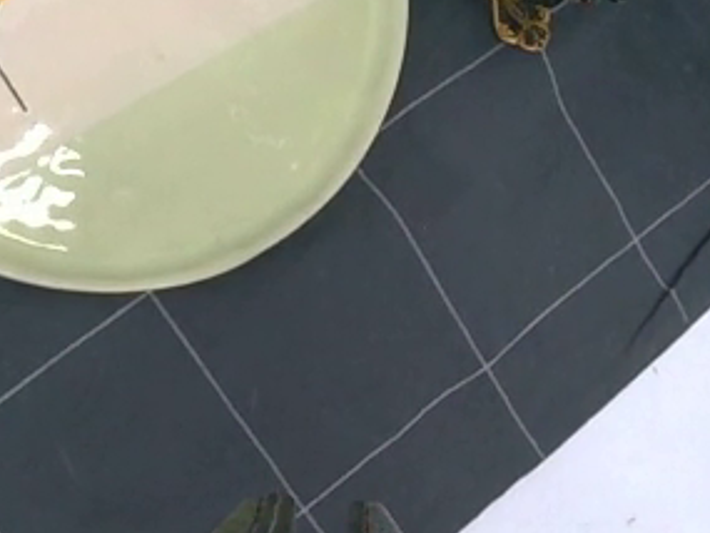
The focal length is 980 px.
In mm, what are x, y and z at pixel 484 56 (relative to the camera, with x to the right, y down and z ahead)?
(48, -77, 380)

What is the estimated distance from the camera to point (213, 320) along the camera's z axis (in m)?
0.336

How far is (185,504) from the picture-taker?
32.8 cm

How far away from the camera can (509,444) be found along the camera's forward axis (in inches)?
14.70

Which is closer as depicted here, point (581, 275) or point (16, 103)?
point (16, 103)

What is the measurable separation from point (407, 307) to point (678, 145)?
0.457ft

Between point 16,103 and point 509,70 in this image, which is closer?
point 16,103

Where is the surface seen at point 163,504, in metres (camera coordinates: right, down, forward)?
(-0.066, 0.081, 0.325)

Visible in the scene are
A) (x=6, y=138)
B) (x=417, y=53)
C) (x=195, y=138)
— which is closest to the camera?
(x=6, y=138)

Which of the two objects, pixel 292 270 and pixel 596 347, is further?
pixel 596 347

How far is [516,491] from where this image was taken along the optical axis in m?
0.374

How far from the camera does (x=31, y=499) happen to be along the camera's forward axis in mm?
310

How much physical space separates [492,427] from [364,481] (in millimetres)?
55

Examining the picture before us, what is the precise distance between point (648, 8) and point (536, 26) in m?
0.055

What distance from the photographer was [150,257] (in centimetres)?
32.4

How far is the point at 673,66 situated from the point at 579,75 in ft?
0.151

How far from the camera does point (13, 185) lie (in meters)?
0.312

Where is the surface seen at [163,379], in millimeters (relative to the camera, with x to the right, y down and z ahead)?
(-65, 39, 329)

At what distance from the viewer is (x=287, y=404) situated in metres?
0.343

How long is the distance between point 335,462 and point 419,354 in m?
0.051

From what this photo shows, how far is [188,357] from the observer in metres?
0.332

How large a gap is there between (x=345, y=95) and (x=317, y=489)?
0.457 ft

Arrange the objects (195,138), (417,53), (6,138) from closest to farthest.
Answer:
(6,138) < (195,138) < (417,53)
